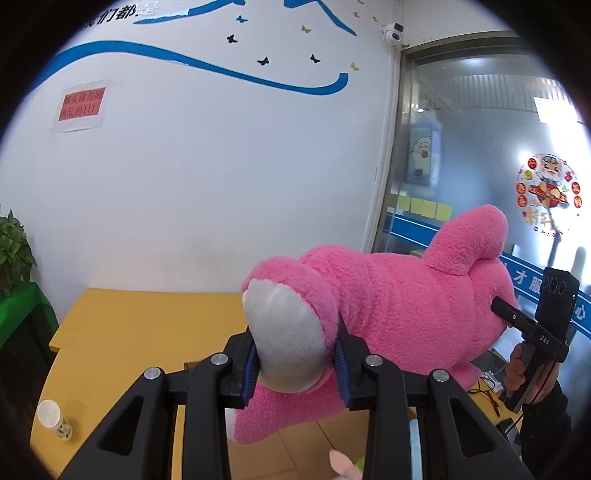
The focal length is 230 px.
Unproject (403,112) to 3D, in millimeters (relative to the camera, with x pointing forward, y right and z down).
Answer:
(911, 557, -745)

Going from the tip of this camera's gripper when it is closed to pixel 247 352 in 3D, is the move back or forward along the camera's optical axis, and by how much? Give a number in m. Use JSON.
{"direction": "back", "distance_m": 0.047}

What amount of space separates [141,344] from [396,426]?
68.0cm

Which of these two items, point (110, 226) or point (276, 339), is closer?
point (276, 339)

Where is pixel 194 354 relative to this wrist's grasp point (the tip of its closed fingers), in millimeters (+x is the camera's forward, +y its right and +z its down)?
(403, -278, 237)

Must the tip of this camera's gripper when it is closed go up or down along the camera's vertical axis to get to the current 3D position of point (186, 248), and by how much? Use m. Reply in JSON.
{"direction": "up", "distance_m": 0.060}

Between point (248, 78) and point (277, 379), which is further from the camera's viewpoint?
point (248, 78)

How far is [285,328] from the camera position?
86mm

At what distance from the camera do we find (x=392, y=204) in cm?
106.8

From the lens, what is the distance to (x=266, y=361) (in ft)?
0.298

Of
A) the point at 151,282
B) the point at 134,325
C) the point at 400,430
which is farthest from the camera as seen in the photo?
the point at 151,282

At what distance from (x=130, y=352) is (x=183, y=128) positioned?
723 millimetres

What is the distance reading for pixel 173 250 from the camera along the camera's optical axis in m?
0.756

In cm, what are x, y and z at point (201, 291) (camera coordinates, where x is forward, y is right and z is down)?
(85.2, -38.3, 14.6)

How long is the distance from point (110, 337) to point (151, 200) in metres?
0.476

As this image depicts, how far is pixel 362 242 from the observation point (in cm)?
111.5

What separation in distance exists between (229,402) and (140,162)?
32.59 inches

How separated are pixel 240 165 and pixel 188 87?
1.216 feet

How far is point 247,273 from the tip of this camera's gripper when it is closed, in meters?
0.811

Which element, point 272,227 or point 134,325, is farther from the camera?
point 272,227

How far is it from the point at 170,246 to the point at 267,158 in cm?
48.7

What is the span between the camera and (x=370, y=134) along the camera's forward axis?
92.5 centimetres

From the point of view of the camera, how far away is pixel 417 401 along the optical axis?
61 millimetres

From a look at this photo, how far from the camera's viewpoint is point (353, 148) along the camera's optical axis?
91.3 centimetres

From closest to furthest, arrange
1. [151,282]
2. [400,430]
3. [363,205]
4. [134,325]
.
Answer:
[400,430] < [134,325] < [151,282] < [363,205]

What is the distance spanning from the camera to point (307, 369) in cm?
9.2

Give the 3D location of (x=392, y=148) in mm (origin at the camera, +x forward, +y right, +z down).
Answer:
(983, 485, -539)
